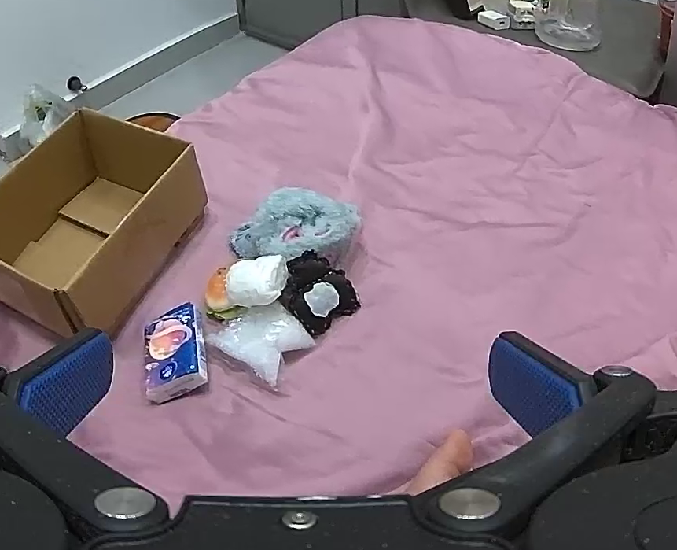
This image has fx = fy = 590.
larger camera distance point (x=8, y=247) or point (x=21, y=283): Point (x=8, y=247).
camera range to point (x=448, y=126): 0.654 meters.
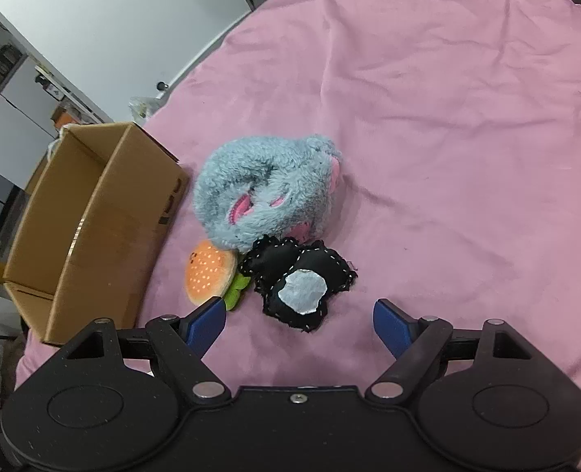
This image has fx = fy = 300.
larger camera distance point (x=315, y=250) or point (x=40, y=281): Point (x=40, y=281).
camera range to point (x=183, y=39): 1.111 meters.
